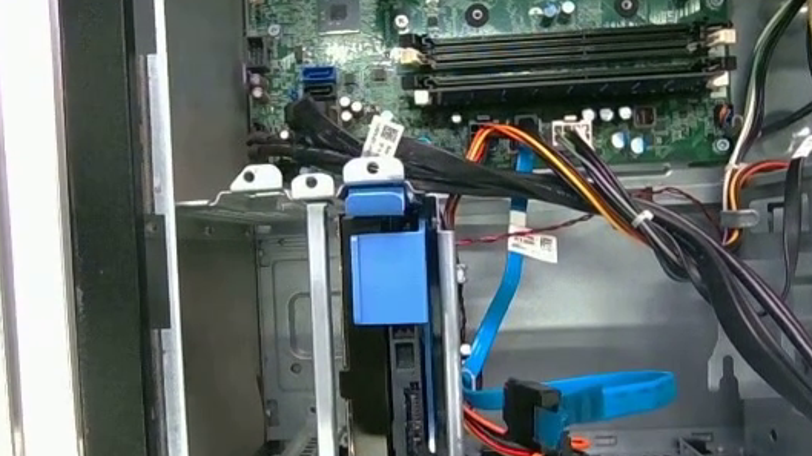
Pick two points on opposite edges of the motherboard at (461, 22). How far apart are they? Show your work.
Real size ≈ 24.1 cm
Endpoints: (247, 22), (726, 22)
Size in pixels = 726 - 247 = 479 px
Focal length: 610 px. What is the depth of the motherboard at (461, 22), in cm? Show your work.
Distance = focal length * real size / size in pixels = 610 * 24.1 / 479 = 30.7 cm
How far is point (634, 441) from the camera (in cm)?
32.4
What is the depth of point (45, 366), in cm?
35.0
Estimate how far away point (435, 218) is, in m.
0.19
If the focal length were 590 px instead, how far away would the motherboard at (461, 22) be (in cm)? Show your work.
Distance = focal length * real size / size in pixels = 590 * 24.1 / 479 = 29.7 cm
